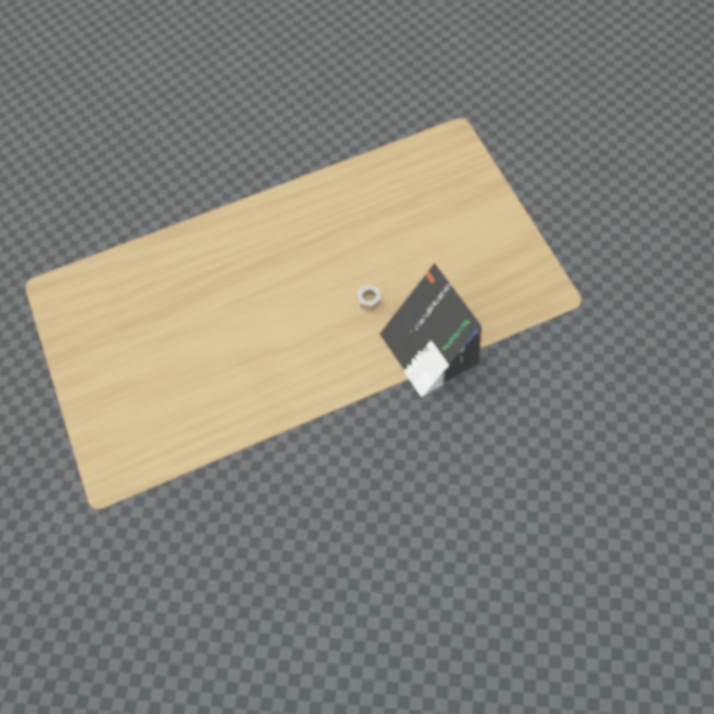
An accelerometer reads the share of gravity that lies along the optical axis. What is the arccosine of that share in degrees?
28
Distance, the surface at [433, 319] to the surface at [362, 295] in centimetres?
8.2
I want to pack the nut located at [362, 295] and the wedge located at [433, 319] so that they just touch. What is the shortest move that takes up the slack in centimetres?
2.2
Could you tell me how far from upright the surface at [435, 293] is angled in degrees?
41
